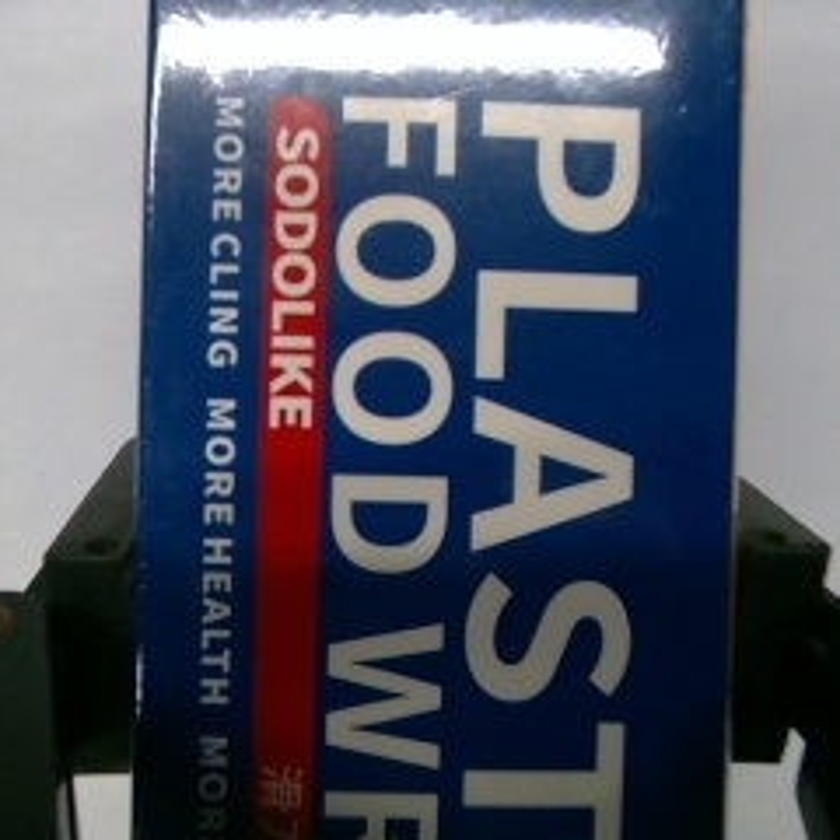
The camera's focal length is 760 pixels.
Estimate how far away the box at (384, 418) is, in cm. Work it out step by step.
Actual size ≈ 4.4 cm
Edges: (144, 414), (732, 425)
Apparent size = √((732 - 144)² + (425 - 414)²) = 588 px
Distance = focal length · actual size / apparent size = 760 · 4.4 / 588 = 5.7 cm
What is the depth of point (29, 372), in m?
0.213
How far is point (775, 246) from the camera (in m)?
0.201
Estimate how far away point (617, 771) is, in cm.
5.6
